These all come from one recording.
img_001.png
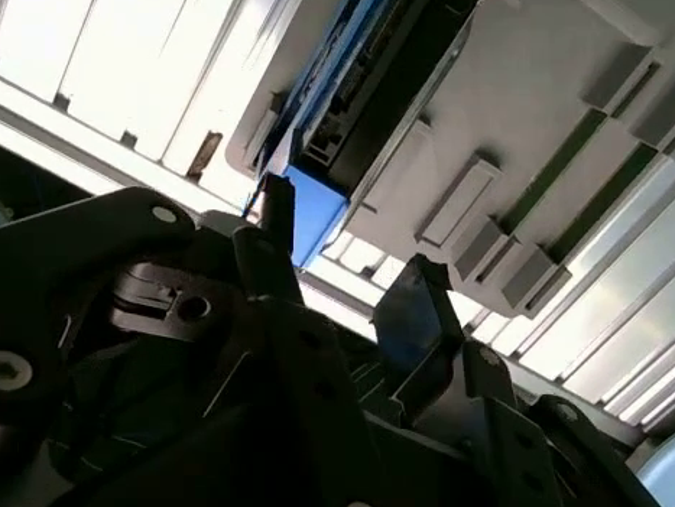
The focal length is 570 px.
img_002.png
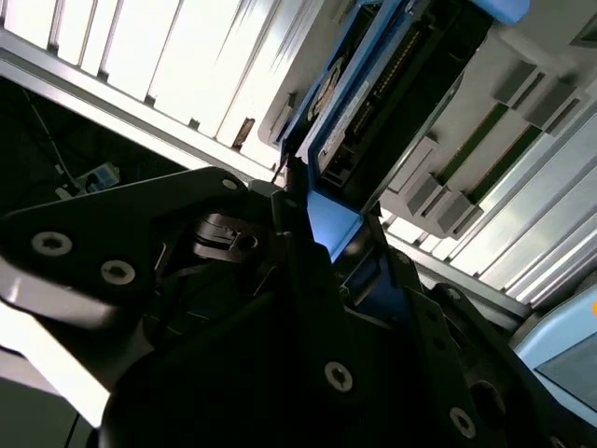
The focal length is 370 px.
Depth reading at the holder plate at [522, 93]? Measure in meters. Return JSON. {"estimate_m": 0.272}
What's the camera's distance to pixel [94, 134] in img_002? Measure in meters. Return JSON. {"estimate_m": 1.151}
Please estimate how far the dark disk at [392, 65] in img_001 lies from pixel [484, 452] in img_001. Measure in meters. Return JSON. {"estimate_m": 0.105}
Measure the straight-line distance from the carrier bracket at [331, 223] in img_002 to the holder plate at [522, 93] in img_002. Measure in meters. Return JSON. {"estimate_m": 0.232}
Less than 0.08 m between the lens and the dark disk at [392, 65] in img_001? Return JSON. {"estimate": false}
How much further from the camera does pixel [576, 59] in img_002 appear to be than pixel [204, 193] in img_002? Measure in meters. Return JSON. {"estimate_m": 0.170}
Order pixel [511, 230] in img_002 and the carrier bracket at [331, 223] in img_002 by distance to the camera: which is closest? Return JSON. {"estimate": "carrier bracket at [331, 223] in img_002"}
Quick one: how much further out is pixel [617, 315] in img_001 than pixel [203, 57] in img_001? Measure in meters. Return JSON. {"estimate_m": 0.080}
